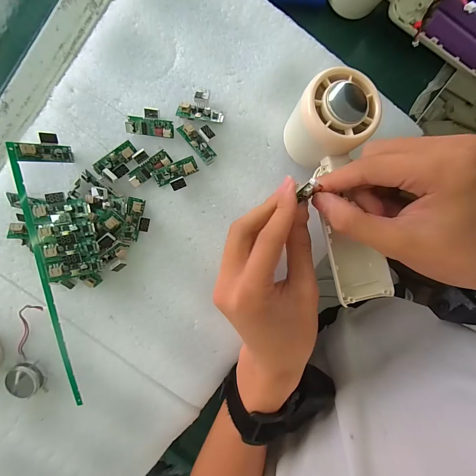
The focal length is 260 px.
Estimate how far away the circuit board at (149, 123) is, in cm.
22.4
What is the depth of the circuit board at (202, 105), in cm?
22.4
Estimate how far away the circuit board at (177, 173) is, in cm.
22.5
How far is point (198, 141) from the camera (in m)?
0.22
